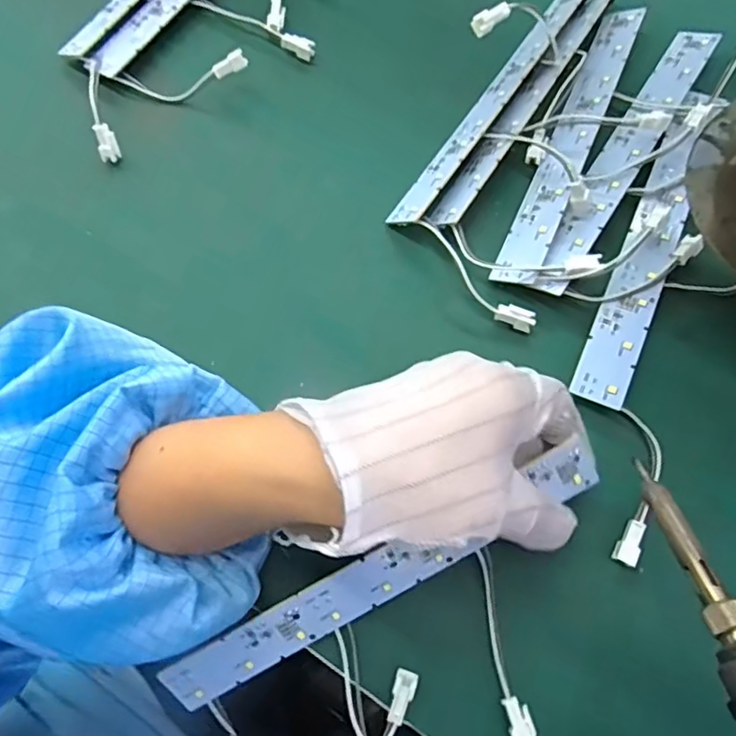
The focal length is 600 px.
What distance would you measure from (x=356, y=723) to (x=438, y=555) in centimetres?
7.3

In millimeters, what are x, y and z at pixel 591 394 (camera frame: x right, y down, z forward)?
(105, 13, 278)

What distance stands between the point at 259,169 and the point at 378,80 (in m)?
0.091

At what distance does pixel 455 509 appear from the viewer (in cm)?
20.2

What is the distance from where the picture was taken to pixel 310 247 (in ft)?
1.062

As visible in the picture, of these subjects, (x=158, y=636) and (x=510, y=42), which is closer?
(x=158, y=636)

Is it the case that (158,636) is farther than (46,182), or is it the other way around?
(46,182)

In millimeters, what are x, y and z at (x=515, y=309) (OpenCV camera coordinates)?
(72, -29, 292)

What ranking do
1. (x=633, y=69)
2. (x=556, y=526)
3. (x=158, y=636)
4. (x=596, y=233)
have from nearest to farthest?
(x=158, y=636), (x=556, y=526), (x=596, y=233), (x=633, y=69)

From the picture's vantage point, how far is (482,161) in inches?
12.50

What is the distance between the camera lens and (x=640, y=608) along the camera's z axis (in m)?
0.254

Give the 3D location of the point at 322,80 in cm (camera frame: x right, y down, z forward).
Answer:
(-2.7, -17.1, 35.4)

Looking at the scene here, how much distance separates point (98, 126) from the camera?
0.321 m

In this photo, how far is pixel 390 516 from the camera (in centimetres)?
19.6

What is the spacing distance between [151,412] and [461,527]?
12.0cm

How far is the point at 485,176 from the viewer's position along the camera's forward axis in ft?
1.022

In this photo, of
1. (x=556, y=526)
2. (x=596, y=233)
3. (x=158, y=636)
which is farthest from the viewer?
(x=596, y=233)

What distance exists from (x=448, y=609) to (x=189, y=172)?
10.40 inches

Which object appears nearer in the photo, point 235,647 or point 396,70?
point 235,647

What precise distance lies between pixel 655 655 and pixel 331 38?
1.190 feet

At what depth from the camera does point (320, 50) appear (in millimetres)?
355

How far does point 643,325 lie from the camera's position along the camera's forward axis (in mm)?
288

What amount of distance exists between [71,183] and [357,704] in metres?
0.301
